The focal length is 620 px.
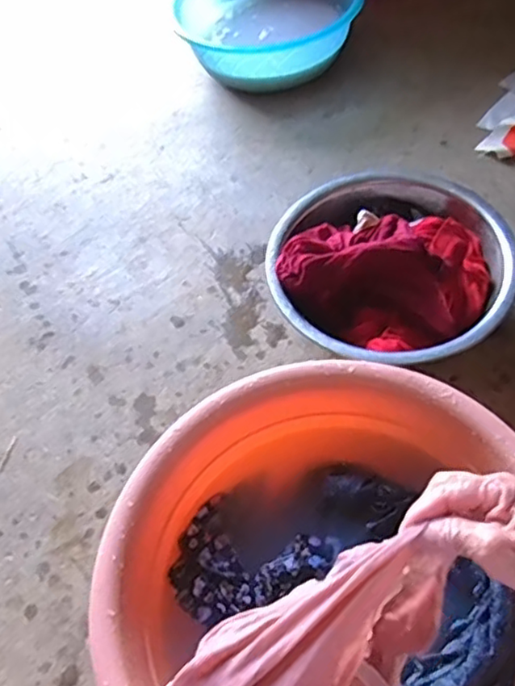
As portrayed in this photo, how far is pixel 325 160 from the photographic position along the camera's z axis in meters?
1.14

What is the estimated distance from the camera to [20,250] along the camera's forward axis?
1.10m

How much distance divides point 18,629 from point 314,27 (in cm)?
122.4

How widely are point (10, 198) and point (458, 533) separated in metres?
1.07

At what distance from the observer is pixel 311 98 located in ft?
4.21

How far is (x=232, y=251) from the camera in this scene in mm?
1044

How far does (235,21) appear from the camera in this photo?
1350mm

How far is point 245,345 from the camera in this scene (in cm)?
93.2

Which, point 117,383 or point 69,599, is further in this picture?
point 117,383

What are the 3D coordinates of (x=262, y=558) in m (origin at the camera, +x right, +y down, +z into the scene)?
(0.006, 0.232, 0.677)

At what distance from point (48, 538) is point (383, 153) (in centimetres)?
83.8

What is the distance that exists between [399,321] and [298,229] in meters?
0.21

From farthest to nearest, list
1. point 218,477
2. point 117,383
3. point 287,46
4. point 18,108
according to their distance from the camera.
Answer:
point 18,108 → point 287,46 → point 117,383 → point 218,477

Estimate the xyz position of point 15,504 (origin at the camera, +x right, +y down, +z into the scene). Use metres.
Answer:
(-0.317, 0.211, 0.833)

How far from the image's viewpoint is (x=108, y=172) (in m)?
1.20

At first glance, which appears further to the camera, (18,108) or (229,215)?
(18,108)

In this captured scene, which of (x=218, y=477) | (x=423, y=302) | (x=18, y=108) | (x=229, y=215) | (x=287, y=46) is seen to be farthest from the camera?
(x=18, y=108)

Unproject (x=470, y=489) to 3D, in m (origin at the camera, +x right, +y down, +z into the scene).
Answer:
(0.140, 0.097, 0.409)

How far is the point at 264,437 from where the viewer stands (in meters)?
0.71

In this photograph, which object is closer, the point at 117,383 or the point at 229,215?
the point at 117,383

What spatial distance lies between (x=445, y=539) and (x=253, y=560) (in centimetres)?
31.9

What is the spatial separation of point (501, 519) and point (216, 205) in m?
0.83

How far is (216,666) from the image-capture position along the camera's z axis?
40.7 centimetres
